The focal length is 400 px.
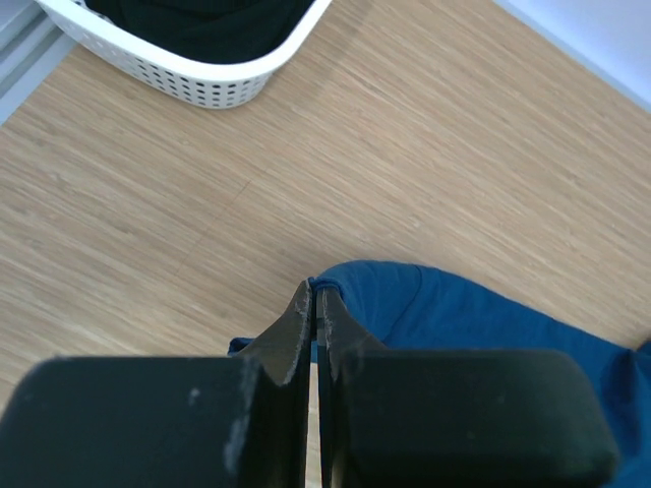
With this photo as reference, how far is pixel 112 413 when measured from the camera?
0.101 ft

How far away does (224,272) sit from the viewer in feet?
1.06

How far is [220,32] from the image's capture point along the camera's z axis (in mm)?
315

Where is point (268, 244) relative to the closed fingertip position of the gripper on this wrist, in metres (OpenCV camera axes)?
(-0.046, -0.020, 0.188)

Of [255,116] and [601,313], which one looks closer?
[255,116]

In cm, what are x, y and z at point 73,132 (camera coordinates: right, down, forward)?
(-20.0, -9.0, 31.3)

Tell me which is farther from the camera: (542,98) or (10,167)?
(542,98)

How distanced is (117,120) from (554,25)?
0.52 meters

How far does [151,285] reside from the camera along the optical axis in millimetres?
305

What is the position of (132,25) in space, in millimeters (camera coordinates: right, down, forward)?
(-152, -173, 310)

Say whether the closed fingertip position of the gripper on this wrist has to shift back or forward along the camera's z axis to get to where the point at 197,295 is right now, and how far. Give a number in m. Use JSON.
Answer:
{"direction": "forward", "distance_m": 0.163}

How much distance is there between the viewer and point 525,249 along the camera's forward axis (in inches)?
16.23

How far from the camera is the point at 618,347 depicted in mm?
412

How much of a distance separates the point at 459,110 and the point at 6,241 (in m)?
0.43

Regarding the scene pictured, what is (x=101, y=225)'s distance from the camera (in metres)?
0.30

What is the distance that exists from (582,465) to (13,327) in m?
0.34

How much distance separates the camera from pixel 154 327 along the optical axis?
29.9 cm

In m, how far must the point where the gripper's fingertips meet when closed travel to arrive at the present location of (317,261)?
0.20

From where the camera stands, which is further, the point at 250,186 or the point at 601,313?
the point at 601,313

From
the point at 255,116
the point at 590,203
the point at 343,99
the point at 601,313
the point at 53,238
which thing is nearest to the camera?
the point at 53,238

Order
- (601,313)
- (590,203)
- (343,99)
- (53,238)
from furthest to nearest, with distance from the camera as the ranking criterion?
(590,203), (601,313), (343,99), (53,238)

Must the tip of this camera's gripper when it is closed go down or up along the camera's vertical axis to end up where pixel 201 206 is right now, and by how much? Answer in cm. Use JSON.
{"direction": "up", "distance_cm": 5.1}

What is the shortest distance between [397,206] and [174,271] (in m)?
0.21

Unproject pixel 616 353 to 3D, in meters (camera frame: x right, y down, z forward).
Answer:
(0.300, 0.111, 0.408)

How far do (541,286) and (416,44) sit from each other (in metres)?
0.29

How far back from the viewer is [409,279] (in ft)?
1.08

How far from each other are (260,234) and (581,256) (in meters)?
0.35
